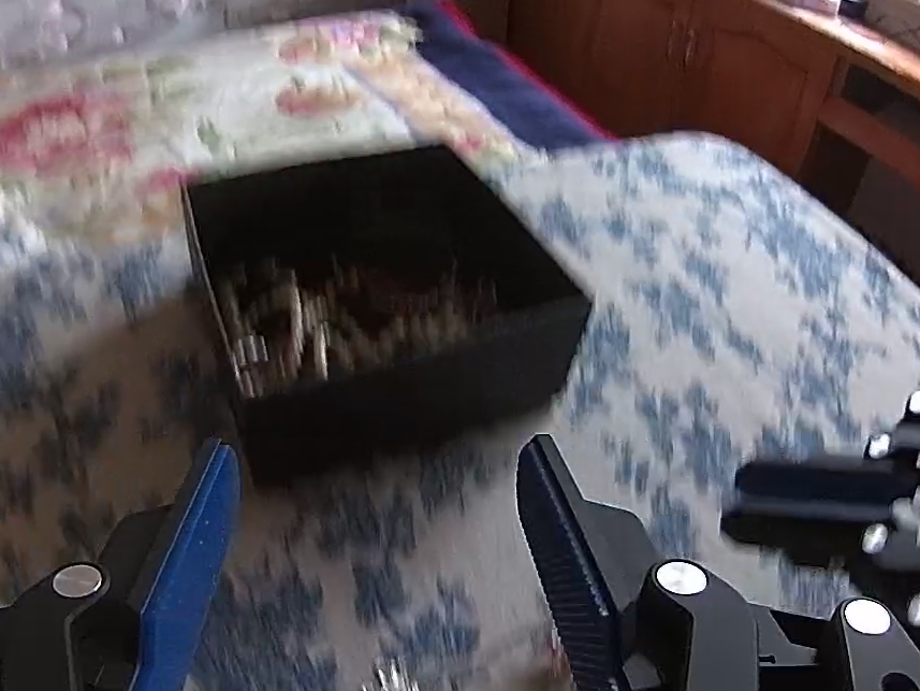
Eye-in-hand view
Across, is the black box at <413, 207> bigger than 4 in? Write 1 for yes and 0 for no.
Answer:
1
